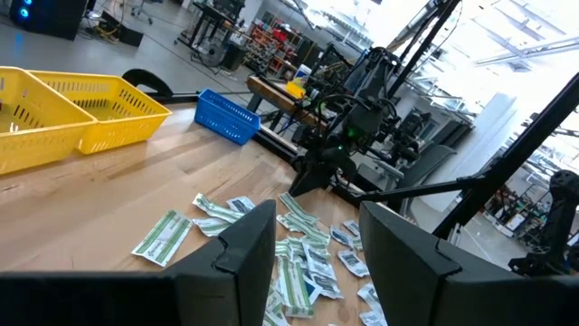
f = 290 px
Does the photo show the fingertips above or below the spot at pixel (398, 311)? above
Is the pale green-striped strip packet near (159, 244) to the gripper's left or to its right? left
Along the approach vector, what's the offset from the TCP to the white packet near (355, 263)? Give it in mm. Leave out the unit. 313
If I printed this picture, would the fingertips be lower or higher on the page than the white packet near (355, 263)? higher
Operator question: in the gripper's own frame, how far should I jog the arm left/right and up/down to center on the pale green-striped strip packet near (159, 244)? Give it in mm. 149 left, 127 down
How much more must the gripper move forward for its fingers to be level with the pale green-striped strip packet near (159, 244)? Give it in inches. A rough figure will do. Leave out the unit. 6
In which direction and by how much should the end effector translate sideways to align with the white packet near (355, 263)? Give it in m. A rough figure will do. 0.10 right
